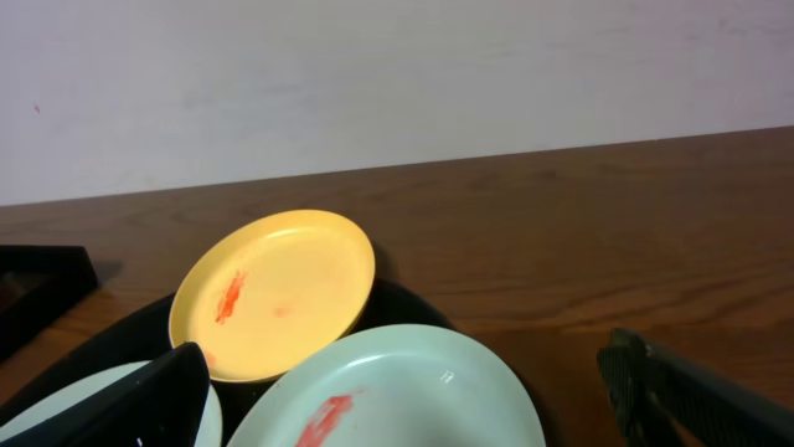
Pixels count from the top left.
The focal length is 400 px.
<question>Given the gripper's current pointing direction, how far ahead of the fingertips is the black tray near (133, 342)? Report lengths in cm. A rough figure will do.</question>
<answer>Roughly 21 centimetres.</answer>
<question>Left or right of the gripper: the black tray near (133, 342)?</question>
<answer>Confirmed: left.</answer>
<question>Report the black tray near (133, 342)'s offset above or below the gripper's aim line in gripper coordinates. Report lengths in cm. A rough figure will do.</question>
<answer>The gripper should go 18 centimetres down.</answer>
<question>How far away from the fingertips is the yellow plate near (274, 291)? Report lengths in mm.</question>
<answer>Estimated at 292 millimetres.</answer>
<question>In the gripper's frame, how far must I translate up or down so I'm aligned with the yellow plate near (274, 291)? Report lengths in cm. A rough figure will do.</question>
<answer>Shift 14 centimetres down.</answer>
